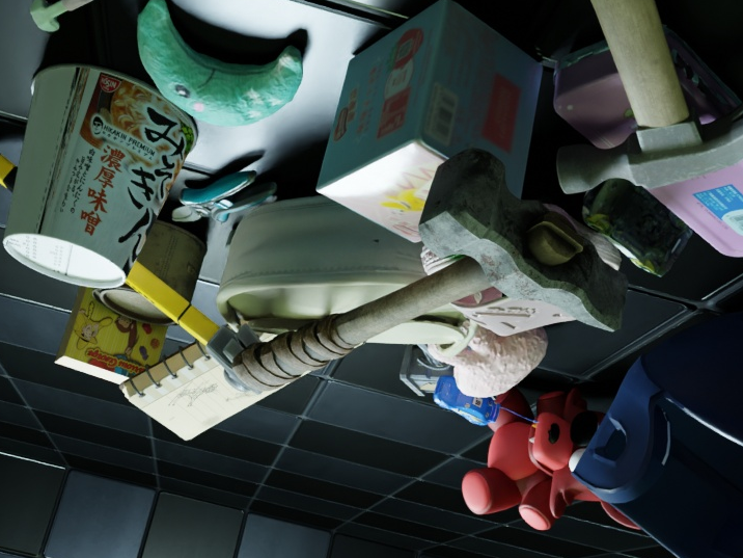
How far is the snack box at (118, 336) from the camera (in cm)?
95.2
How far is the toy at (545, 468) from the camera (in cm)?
103.1
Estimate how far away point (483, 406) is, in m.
0.947
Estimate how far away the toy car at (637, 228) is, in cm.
63.7
